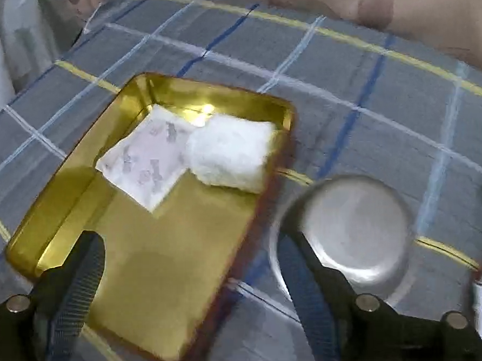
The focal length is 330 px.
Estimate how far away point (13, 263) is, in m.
0.240
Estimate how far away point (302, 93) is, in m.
0.348
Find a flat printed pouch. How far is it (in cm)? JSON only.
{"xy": [145, 160], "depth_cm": 31.5}
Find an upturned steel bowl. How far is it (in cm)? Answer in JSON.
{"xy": [353, 233], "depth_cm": 20.7}
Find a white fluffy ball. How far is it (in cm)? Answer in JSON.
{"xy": [232, 152], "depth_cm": 26.3}
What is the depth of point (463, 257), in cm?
20.3
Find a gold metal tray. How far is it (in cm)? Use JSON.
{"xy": [151, 271], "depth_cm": 26.1}
